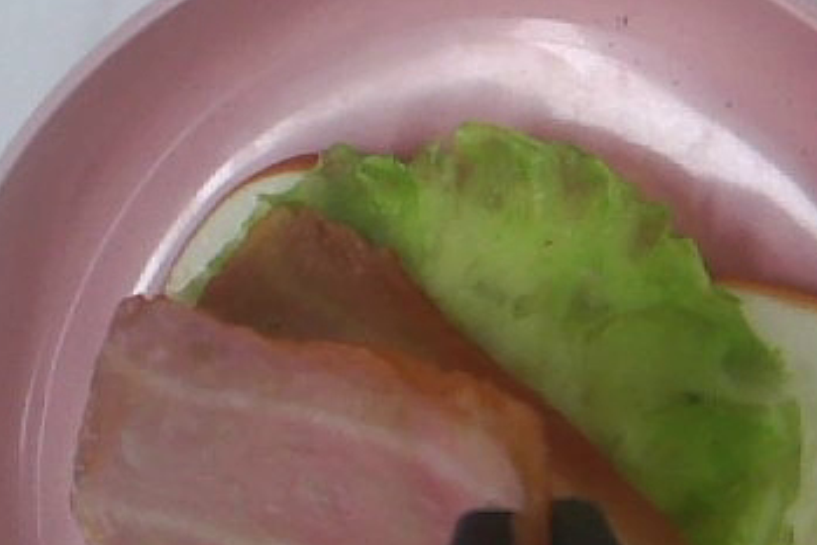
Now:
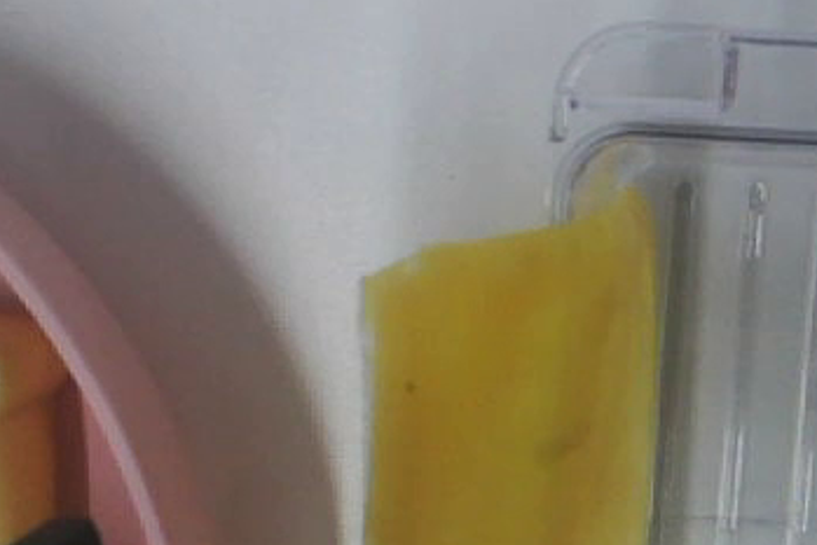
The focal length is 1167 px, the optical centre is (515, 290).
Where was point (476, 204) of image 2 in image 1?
out of view
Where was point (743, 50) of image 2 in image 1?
out of view
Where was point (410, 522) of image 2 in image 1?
out of view
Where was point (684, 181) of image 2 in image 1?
out of view
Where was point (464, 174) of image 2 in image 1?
out of view
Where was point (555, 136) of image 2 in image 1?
out of view
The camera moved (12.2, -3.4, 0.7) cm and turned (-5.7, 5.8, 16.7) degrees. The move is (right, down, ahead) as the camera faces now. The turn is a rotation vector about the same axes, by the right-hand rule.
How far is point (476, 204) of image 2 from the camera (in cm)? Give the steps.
In image 1: out of view, so can't triangulate
Estimated depth ≈ 19.3 cm
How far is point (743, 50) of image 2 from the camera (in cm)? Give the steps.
In image 1: out of view, so can't triangulate
Estimated depth ≈ 18.4 cm
